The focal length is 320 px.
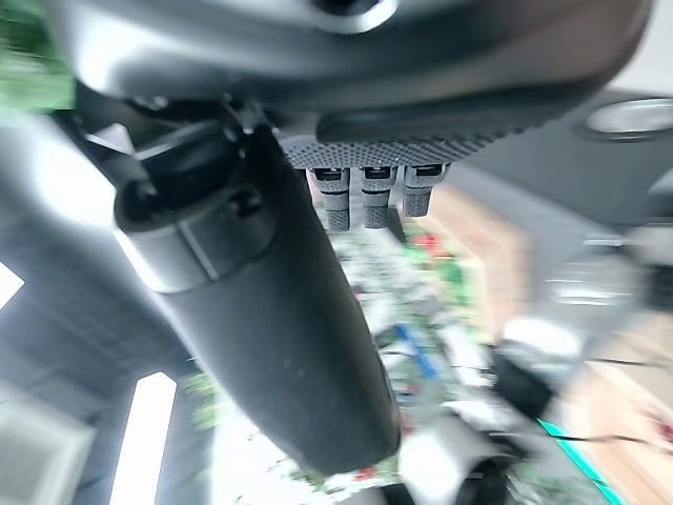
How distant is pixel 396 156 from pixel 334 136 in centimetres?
3.0

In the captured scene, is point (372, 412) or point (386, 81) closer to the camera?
point (386, 81)

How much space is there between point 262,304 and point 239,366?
1.7cm

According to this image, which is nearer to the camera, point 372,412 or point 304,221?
point 304,221

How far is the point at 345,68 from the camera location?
4.4 centimetres

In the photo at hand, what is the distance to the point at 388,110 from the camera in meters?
0.050

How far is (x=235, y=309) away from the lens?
6.1 centimetres

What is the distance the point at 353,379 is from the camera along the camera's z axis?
78 millimetres

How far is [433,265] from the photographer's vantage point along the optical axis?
3.169 ft

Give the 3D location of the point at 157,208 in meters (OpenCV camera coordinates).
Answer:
(-0.031, -0.009, 0.056)

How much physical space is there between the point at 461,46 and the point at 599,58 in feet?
0.080

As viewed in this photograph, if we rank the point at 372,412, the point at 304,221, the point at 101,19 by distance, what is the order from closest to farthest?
the point at 101,19
the point at 304,221
the point at 372,412

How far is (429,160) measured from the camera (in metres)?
0.084

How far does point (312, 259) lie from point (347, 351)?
2.6cm

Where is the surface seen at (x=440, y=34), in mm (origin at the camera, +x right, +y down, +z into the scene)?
(14, -30, 42)

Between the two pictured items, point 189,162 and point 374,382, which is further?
point 374,382

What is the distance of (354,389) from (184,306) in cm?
4.5

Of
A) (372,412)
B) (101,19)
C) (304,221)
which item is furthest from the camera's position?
(372,412)

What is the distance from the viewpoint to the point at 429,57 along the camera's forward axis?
4.3 centimetres

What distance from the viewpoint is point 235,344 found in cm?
6.5

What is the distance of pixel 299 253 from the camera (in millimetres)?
61

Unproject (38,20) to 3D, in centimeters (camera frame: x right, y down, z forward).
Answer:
(-9.0, -7.3, 9.4)

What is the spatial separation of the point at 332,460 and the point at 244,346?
4.8 cm
